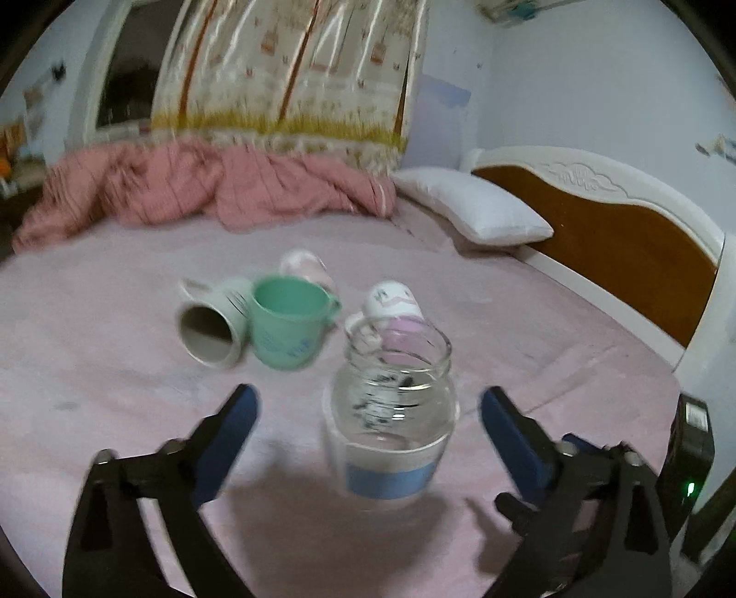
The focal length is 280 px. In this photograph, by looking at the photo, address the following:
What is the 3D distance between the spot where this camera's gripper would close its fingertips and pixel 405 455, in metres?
0.046

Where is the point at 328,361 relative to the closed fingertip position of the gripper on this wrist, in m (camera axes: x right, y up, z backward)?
(-0.047, -0.032, -0.215)

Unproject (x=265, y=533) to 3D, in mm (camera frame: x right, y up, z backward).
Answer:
(-72, -160, -143)

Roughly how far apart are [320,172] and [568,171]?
0.984 m

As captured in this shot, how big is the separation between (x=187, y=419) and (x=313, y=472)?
0.131m

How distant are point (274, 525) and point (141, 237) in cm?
78.6

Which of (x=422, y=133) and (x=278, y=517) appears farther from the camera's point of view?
(x=422, y=133)

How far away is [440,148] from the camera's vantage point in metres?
1.282

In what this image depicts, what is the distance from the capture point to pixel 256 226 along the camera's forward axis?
79.1 centimetres

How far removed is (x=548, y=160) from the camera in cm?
87.5

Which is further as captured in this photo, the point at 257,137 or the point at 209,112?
the point at 257,137

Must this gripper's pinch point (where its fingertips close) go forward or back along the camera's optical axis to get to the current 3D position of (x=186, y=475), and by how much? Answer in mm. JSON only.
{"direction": "back", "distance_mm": 73}

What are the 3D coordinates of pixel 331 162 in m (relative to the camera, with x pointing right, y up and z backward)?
(-0.141, 0.583, -1.023)

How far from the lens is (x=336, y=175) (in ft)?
3.325

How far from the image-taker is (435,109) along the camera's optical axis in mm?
1157

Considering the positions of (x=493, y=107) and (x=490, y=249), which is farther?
(x=493, y=107)

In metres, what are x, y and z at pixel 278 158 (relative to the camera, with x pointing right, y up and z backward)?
(-0.335, 0.565, -0.928)

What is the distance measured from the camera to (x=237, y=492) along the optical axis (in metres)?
0.169

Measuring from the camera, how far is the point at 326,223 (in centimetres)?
91.4

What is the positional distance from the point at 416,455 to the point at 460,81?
1697mm

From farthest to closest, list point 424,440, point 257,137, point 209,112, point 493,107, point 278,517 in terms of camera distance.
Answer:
point 493,107, point 257,137, point 209,112, point 278,517, point 424,440

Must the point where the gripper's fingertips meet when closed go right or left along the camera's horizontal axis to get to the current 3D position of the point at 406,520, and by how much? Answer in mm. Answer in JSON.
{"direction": "right", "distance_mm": 31}

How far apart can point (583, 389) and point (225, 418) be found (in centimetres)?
47.7

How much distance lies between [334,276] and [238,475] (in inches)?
17.19

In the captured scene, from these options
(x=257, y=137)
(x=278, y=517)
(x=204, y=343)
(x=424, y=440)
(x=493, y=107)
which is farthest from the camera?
(x=493, y=107)

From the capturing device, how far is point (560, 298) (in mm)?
714

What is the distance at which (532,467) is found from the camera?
63 mm
